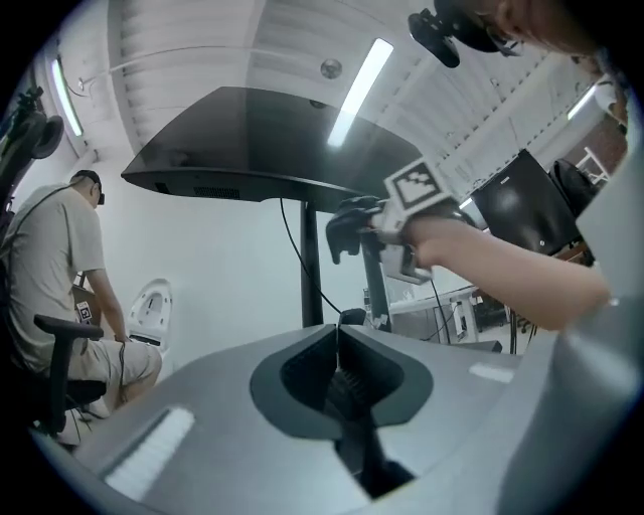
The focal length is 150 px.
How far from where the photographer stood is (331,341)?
9.6cm

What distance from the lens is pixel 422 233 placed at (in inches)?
8.74

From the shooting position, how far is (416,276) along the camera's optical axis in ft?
0.904

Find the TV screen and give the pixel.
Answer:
(252, 141)

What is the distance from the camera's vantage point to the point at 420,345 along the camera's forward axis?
7.0 centimetres

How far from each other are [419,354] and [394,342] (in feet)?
0.060

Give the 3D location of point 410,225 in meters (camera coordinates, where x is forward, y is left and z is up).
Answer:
(0.230, -0.142, 0.049)

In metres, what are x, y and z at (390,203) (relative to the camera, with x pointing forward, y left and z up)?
(0.246, -0.117, 0.090)

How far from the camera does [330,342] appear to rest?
0.095 meters

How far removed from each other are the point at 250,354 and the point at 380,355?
69 mm

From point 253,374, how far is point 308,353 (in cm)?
3.2

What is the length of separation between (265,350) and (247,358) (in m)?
0.011

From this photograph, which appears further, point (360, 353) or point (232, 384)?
point (360, 353)

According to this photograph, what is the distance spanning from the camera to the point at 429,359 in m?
0.056

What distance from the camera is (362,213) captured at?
305 mm

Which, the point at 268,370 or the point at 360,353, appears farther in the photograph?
the point at 360,353

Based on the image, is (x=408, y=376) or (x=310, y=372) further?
(x=310, y=372)

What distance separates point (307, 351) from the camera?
0.248 ft
